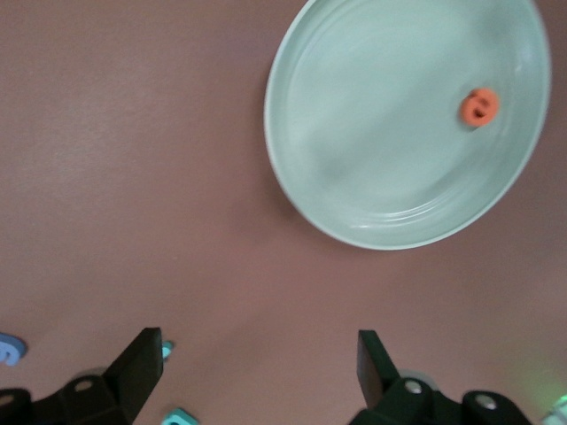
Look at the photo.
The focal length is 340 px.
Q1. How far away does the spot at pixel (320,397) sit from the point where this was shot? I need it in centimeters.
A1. roughly 35.3 centimeters

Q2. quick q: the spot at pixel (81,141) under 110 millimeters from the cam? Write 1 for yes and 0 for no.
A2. 0

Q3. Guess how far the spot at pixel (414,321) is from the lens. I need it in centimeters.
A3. roughly 33.0 centimeters

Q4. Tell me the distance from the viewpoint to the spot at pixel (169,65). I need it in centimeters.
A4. roughly 23.2 centimeters

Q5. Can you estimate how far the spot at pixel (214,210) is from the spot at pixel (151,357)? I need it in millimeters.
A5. roughly 146 millimeters

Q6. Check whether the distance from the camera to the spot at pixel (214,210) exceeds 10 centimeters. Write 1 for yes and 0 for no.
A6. 1

